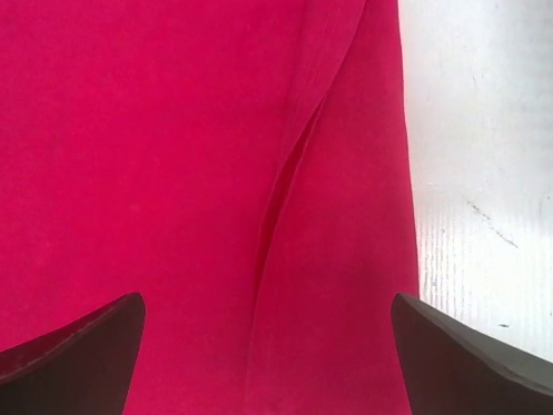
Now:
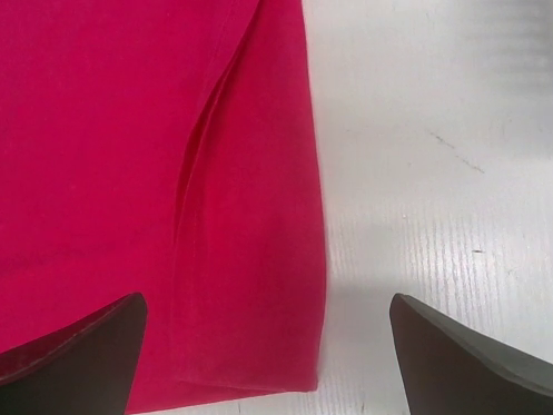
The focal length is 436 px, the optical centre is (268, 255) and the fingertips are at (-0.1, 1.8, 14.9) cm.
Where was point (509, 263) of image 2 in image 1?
[534, 340]
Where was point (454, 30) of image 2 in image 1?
[499, 98]
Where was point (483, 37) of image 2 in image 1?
[528, 109]
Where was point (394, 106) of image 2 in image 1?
[433, 170]
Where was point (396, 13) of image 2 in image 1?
[444, 73]
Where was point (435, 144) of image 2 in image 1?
[471, 213]
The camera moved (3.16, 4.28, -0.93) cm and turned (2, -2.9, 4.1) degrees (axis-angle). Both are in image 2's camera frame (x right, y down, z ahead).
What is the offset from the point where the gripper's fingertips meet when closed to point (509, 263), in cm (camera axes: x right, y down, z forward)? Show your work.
Match in image 1: (534, 340)
Lens distortion: small
Without the rotation = (534, 340) rotated by (-2, 2.9, -4.1) degrees = (574, 338)
Parallax in y = 338 − 263 = 75 px
Pixels from centre = 338 − 255 = 83 px
Depth = (focal length × move down − pixels from centre × move ahead) / parallax = (436 × 4.28 − 83 × (-0.93)) / 75 = (1866.08 − (-77.19)) / 75 = 1943.27 / 75 = 25.9 cm
Right of the camera = (x − centre x) × depth / focal length = (509 − 268) × 25.9 / 436 = 14.3 cm
Down from the camera = (y − centre y) × depth / focal length = (263 − 255) × 25.9 / 436 = 0.5 cm
Offset = (right, down, depth) − fingertips = (14.3, 0.5, 25.9) − (-0.1, 1.8, 14.9) = (14.4, -1.3, 11.0) cm
Is that point where the fingertips would close? no
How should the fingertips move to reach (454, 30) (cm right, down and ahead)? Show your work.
Match in image 1: (499, 98)
Lens distortion: small
Without the rotation = (499, 98) rotated by (-2, 2.9, -4.1) degrees = (513, 94)
Parallax in y = 94 − 30 = 64 px
Pixels from centre = 94 − 255 = -161 px
Depth = (focal length × move down − pixels from centre × move ahead) / parallax = (436 × 4.28 − (-161) × (-0.93)) / 64 = (1866.08 − 149.73) / 64 = 1716.35 / 64 = 26.8 cm
Right of the camera ≈ 11.6 cm
Down from the camera ≈ -13.9 cm
Offset = (right, down, depth) − fingertips = (11.6, -13.9, 26.8) − (-0.1, 1.8, 14.9) = (11.7, -15.7, 11.9) cm
Is that point where the fingertips would close? no
